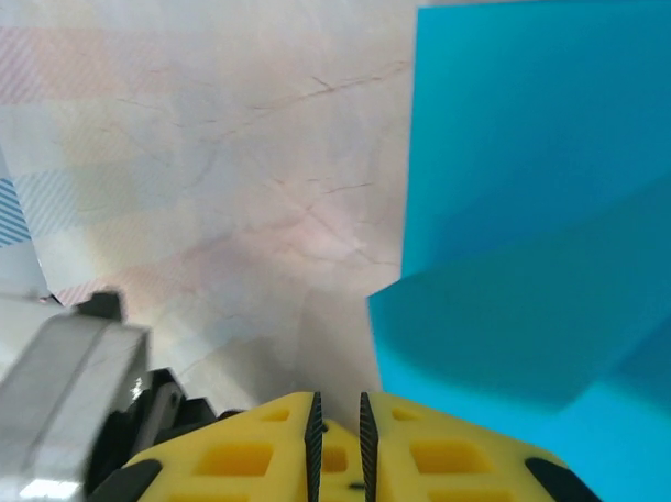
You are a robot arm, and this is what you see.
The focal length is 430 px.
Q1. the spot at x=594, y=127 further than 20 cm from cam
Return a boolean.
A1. false

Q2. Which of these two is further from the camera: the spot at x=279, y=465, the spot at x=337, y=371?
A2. the spot at x=337, y=371

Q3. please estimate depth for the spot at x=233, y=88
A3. 15.1 cm

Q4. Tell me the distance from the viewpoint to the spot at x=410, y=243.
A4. 11.7 cm

